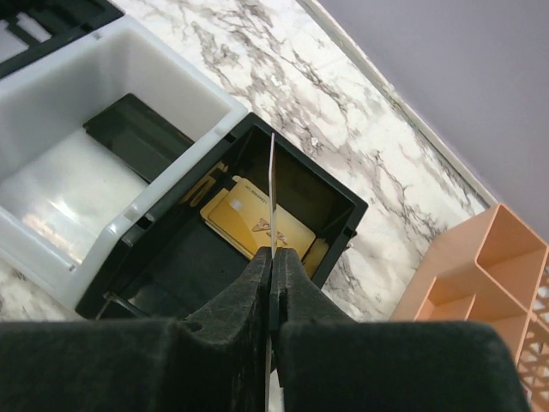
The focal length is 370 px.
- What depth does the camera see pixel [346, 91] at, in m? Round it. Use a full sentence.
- The camera sees pixel [346, 91] at a depth of 0.46 meters.
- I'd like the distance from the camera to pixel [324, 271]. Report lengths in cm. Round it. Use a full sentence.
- In this image, the depth of pixel [324, 271] is roughly 26 centimeters.
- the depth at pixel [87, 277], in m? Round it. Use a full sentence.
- The distance between the lens and pixel [87, 277] is 0.23 meters.
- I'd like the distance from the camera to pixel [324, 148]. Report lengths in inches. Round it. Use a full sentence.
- Pixel [324, 148] has a depth from the camera of 16 inches.
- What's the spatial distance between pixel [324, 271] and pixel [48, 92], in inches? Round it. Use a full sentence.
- The straight-line distance between pixel [324, 271] and pixel [48, 92] is 9 inches.
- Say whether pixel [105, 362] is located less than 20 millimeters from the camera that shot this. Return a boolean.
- False
